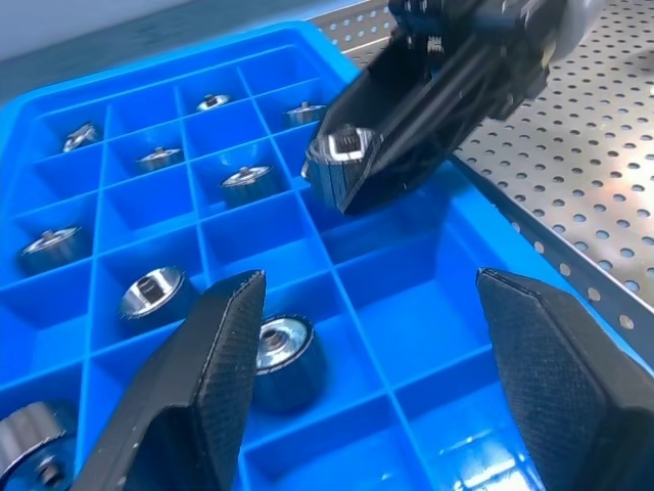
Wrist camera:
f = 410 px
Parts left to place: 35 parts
- the depth at the seated roller at pixel (286, 353)?
- 0.146 m
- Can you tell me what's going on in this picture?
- A dark gripper holds a short metallic cylinder over a divided tray that has similar cylinders sitting in some of its compartments, next to a perforated metal surface.
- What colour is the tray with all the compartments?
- Bright blue
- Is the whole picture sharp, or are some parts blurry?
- The picture is somewhat soft overall, with some parts looking blurry.
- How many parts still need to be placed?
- There are 35 parts left to place.
- please estimate depth for point (357, 460)
- 0.145 m
